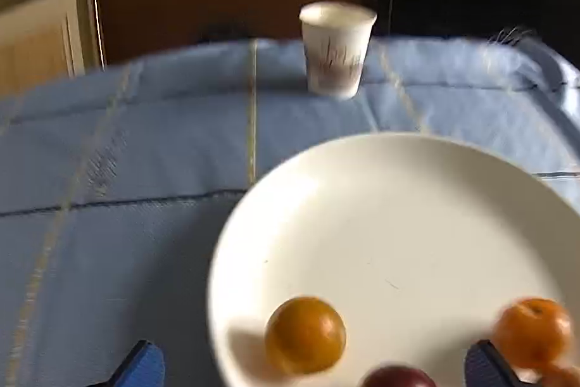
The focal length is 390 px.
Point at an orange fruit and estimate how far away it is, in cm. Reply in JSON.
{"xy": [306, 337], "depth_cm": 16.6}
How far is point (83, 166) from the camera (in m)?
0.30
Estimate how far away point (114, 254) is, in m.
0.24
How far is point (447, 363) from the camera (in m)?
0.20
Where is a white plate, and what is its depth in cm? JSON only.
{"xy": [415, 235], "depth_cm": 25.5}
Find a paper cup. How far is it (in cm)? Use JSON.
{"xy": [335, 29], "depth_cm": 31.9}
